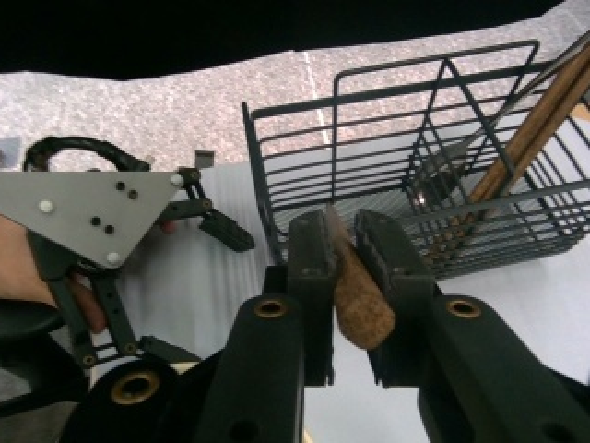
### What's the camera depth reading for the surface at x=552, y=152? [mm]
352 millimeters.

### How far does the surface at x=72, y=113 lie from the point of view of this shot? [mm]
1283 millimeters.

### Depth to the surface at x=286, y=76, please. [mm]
1342 millimeters.

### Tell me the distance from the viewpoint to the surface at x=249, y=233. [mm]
302 millimeters.

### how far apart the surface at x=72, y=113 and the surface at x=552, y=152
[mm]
1351 millimeters.

